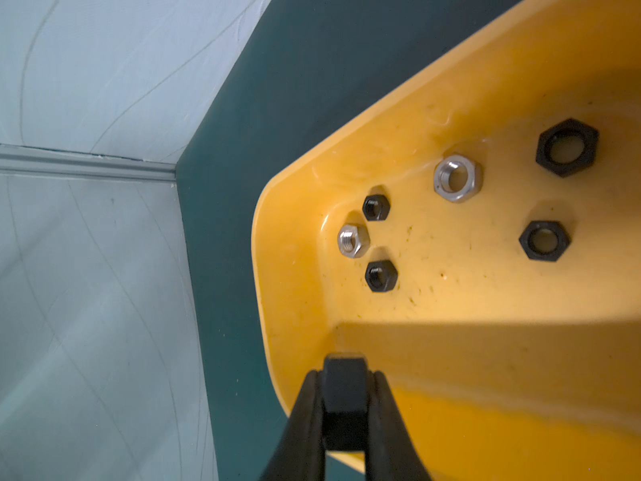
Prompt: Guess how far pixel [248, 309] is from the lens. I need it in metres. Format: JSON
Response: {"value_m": 0.361}

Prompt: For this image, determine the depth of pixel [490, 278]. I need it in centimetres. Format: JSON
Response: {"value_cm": 14.4}

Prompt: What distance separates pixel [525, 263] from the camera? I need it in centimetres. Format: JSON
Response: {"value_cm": 13.2}

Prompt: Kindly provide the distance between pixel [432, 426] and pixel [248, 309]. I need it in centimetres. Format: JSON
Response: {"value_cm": 26.5}

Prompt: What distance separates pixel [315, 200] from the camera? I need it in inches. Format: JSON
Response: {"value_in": 8.7}

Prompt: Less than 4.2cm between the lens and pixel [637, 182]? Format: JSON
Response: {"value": false}

